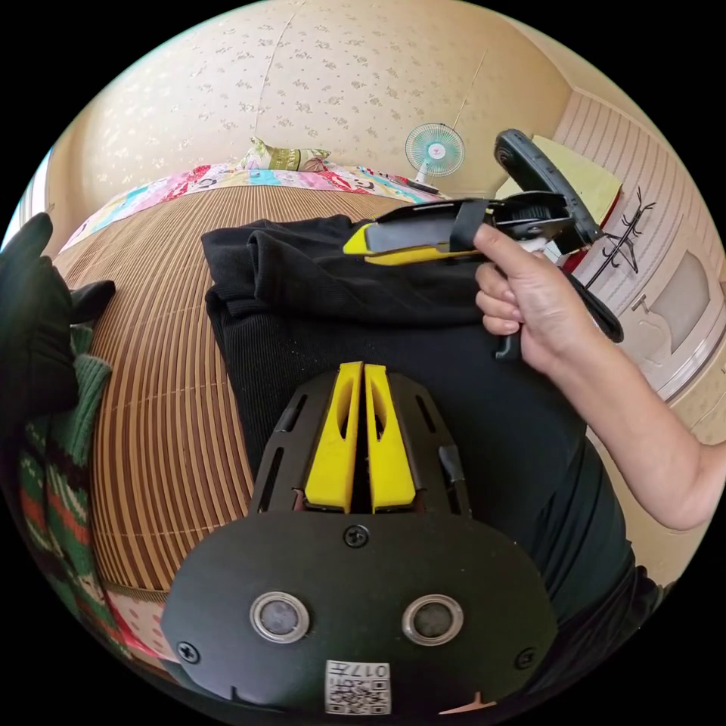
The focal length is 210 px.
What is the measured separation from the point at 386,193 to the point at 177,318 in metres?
0.943

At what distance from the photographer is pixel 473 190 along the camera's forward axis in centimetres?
137.9

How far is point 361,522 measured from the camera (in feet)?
0.159

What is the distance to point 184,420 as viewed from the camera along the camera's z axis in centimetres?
11.7

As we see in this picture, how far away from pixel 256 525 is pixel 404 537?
4.0 centimetres

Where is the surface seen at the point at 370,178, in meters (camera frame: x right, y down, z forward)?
(0.028, -1.075, 0.908)

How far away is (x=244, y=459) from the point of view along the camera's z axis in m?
0.118

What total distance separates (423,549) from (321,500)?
34 mm

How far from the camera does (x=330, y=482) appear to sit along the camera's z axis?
6.6 centimetres

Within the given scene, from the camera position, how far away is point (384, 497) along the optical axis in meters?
0.061

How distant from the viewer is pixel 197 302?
0.174 meters

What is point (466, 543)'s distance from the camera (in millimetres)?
42

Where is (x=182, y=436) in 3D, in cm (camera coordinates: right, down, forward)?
(-12.6, 4.5, 11.1)

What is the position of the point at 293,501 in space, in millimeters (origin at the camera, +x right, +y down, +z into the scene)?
(-23, 41, 58)

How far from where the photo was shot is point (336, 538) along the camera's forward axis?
0.147 ft
